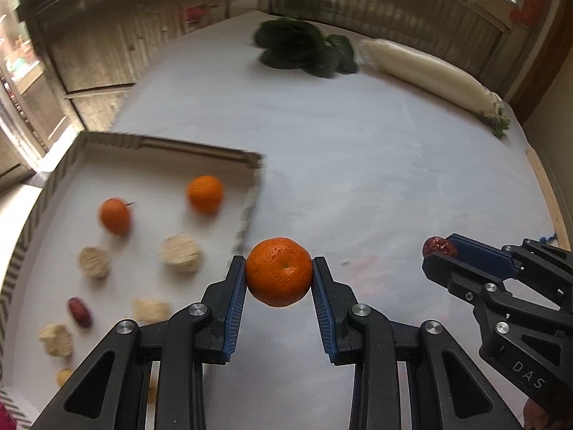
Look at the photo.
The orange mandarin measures 3.1 centimeters across.
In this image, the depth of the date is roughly 12.8 centimeters.
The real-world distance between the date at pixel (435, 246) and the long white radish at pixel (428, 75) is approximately 34.9 centimeters.
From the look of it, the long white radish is 31.7 centimeters from the camera.
